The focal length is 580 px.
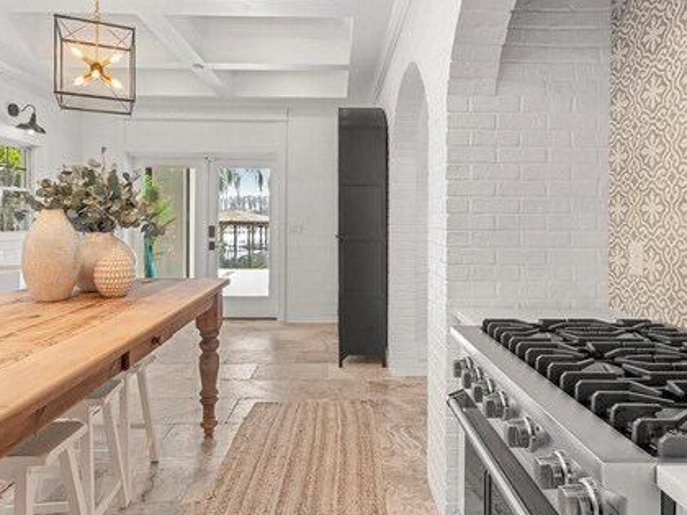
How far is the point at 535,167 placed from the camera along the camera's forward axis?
2.36 m

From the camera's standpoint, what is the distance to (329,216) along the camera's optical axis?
7.12 m

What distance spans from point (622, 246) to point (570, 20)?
0.94m

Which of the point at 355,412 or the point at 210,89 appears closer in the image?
the point at 355,412

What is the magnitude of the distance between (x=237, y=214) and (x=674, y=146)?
5.93 meters

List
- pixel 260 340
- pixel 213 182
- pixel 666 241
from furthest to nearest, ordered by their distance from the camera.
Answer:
1. pixel 213 182
2. pixel 260 340
3. pixel 666 241

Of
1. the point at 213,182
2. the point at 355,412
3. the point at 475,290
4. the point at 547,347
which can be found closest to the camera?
the point at 547,347

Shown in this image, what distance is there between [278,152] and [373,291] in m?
2.81

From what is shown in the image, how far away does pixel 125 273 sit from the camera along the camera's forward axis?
2.46 meters

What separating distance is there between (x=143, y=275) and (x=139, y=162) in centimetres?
144

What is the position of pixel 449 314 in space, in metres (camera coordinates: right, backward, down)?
(0.43, -2.40, 0.23)

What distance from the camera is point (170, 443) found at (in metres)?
3.29

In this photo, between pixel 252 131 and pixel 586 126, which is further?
pixel 252 131

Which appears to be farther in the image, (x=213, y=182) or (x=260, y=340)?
(x=213, y=182)

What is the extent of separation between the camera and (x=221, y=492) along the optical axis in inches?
106

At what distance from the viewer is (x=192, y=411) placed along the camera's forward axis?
12.6 feet

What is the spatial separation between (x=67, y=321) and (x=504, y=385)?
142 cm

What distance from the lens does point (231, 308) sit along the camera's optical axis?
7.35m

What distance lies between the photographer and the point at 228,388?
439 cm

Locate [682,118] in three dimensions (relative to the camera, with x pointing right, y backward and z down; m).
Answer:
(1.13, -1.90, -0.46)

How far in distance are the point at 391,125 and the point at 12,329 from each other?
3467mm

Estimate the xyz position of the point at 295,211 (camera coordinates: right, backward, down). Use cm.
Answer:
(-59, -712, -57)

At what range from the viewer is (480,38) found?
2.20 metres
